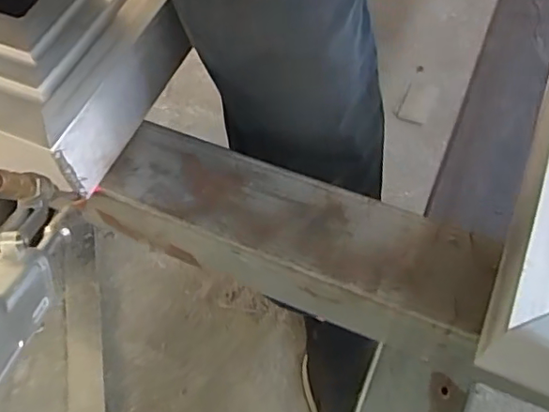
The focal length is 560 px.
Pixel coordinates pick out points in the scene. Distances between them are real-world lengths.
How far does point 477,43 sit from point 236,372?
0.791 metres

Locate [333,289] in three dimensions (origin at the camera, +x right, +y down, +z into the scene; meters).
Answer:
(0.042, 0.060, 0.403)

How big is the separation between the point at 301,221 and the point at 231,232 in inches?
2.12

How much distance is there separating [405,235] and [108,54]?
10.20 inches

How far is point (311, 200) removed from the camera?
439 millimetres

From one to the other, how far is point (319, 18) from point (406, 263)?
0.184m

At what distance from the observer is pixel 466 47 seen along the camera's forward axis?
3.673 ft

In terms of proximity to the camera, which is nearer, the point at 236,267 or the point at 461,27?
the point at 236,267

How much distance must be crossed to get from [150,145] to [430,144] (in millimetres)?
698

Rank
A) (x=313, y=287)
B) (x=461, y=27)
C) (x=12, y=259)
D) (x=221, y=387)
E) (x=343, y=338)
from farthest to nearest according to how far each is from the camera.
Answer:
(x=461, y=27)
(x=221, y=387)
(x=343, y=338)
(x=313, y=287)
(x=12, y=259)

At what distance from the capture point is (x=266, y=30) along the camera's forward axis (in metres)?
0.373

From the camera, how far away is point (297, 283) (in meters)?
0.425

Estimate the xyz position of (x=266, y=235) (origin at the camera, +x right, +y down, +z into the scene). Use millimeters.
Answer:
(-6, 22, 420)

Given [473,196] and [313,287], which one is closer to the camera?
[313,287]

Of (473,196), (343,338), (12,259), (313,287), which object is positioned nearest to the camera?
(12,259)

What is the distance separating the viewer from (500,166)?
0.540 meters

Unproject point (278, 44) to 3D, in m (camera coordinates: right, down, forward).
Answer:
(0.003, -0.110, 0.380)

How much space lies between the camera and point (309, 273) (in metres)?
0.404

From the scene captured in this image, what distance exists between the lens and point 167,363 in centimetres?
80.8

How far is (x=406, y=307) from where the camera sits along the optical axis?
1.287 ft

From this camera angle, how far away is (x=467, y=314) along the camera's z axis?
38.7 centimetres

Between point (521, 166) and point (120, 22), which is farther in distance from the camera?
point (521, 166)
